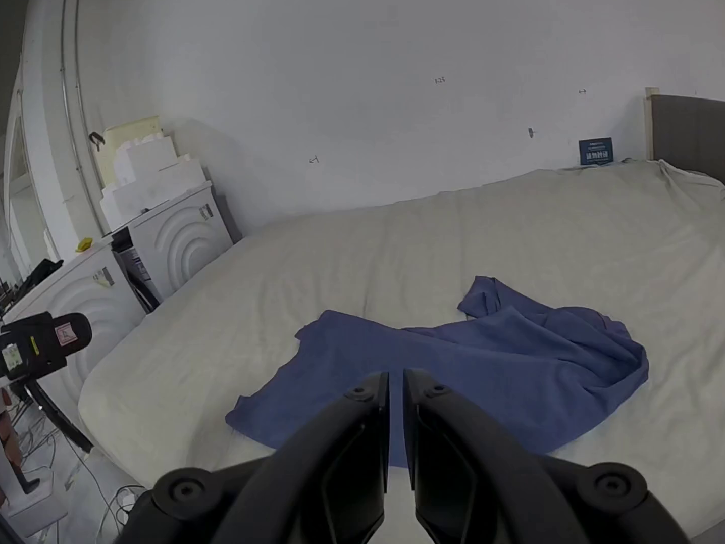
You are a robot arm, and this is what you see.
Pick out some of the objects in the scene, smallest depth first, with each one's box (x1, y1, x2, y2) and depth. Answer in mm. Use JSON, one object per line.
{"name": "blue cloth garment", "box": [226, 276, 648, 466], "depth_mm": 298}
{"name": "white washing machine", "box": [114, 181, 233, 302], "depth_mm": 1000}
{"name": "dark blue box", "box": [579, 137, 614, 166], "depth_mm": 1050}

